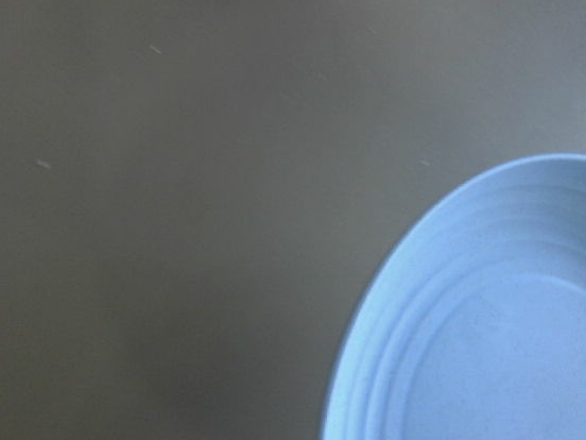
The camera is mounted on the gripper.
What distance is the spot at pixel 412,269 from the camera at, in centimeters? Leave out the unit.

17.9

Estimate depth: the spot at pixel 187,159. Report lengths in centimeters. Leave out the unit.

26.8

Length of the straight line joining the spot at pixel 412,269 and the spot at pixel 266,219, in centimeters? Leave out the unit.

11.7

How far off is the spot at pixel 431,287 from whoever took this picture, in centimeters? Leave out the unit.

18.4

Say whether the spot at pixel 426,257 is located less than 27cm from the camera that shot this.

yes

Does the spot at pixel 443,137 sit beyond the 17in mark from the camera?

no

